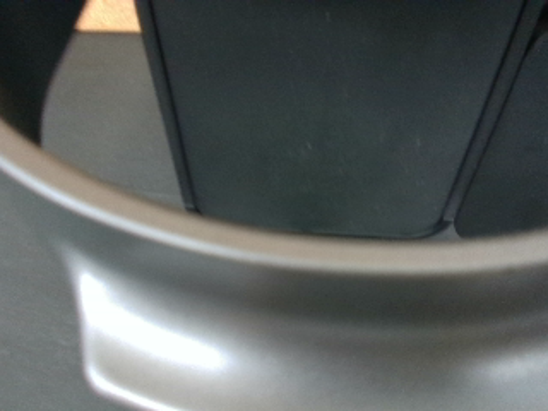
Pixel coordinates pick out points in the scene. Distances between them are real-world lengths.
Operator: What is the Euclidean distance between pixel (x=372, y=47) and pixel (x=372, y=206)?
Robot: ~8.1 centimetres.
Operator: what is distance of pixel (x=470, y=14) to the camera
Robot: ~15.4 centimetres.
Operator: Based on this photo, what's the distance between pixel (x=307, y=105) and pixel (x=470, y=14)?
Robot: ~5.9 centimetres.
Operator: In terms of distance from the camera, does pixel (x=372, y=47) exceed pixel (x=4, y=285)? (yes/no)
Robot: No.
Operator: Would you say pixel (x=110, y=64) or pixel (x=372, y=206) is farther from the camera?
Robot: Pixel (x=110, y=64).
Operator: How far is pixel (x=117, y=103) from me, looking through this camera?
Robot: ~45.4 centimetres.
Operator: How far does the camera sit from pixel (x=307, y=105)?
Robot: ~18.5 centimetres.
